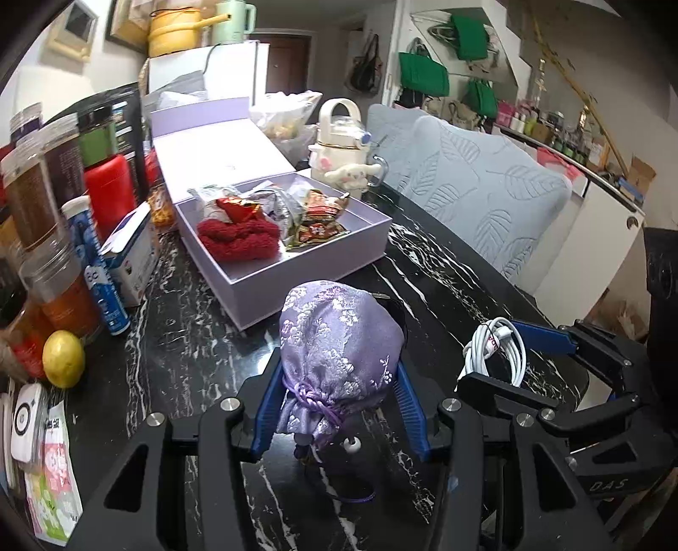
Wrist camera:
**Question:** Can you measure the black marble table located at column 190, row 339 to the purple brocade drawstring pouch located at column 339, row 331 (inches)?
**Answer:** 7.5 inches

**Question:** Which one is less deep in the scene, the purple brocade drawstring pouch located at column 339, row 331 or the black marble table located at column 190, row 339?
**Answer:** the purple brocade drawstring pouch

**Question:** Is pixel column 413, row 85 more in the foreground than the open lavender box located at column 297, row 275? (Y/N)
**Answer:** N

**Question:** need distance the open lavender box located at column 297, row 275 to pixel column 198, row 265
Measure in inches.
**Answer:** 5.7 inches

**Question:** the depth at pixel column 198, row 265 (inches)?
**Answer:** 11.7 inches

